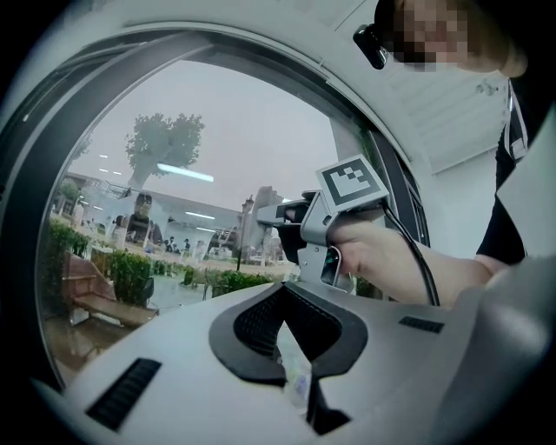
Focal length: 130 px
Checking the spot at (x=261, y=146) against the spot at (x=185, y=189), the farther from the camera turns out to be the spot at (x=261, y=146).
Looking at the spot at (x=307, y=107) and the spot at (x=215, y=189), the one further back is the spot at (x=307, y=107).
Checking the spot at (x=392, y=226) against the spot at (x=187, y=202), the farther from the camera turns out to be the spot at (x=392, y=226).
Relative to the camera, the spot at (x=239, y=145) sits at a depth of 0.65 m.
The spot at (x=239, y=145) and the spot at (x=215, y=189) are 0.29 m apart.
